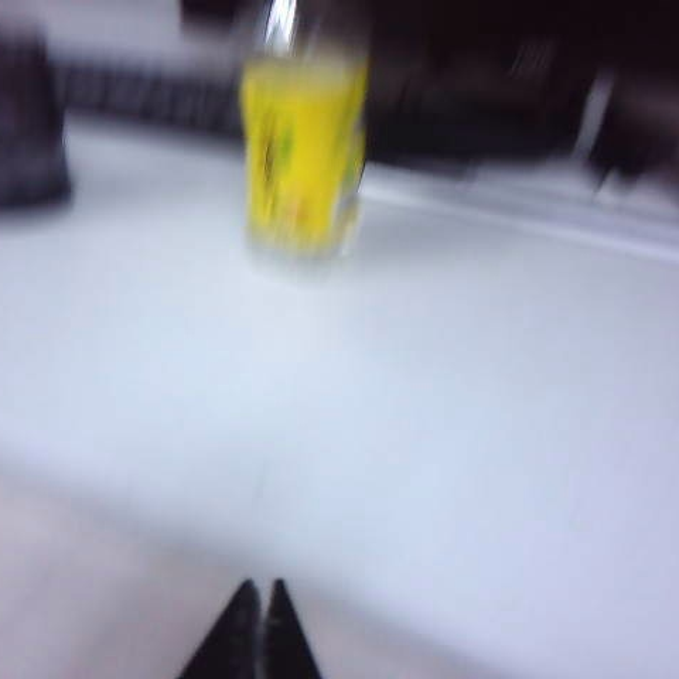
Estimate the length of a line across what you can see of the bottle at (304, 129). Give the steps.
True size ≈ 6.0 cm
Edge pixels: (244, 129), (362, 129)
Size in pixels = 362 - 244 = 118 px
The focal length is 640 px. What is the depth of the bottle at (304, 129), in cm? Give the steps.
Depth = focal length · true size / size in pixels = 640 · 6.0 / 118 = 32.5 cm
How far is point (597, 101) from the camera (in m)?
0.455
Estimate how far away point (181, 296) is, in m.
0.316
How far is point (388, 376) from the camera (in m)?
0.270
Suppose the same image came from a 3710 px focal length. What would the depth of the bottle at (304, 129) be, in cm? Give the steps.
Depth = focal length · true size / size in pixels = 3710 · 6.0 / 118 = 188.6 cm
